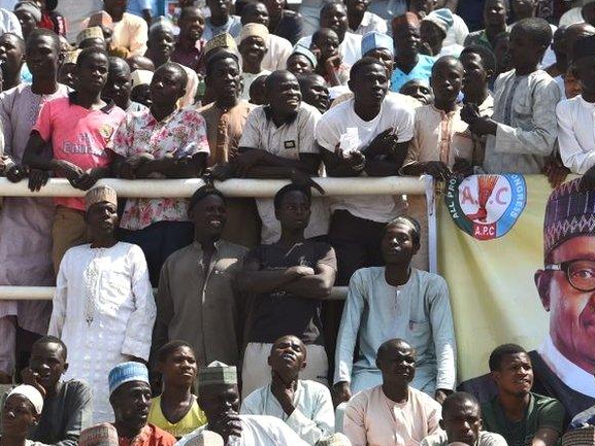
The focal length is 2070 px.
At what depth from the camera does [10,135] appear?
12949mm

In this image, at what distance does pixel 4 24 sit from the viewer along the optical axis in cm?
1658

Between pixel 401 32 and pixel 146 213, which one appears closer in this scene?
pixel 146 213

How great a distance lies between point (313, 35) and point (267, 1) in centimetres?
179

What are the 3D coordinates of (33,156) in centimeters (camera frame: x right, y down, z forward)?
(-159, -40, 1244)

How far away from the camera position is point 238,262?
1212 cm

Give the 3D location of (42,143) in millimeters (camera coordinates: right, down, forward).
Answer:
(-1547, -482, 12558)

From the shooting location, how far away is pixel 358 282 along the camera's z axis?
11875 millimetres

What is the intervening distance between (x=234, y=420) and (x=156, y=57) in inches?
221

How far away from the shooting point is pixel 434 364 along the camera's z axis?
467 inches

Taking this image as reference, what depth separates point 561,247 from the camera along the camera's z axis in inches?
470

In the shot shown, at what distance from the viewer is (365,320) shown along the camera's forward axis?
11.9 metres

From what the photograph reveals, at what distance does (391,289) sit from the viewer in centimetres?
1187

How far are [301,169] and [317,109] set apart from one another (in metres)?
0.71

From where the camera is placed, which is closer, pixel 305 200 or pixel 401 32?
pixel 305 200

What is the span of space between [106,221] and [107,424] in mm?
1773

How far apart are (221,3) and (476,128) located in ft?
17.4

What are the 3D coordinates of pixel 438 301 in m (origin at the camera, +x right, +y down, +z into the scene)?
(0.81, 0.45, 11.88)

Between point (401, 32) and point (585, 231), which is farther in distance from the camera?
point (401, 32)

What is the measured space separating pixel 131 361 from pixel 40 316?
34.0 inches

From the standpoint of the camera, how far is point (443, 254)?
39.9ft
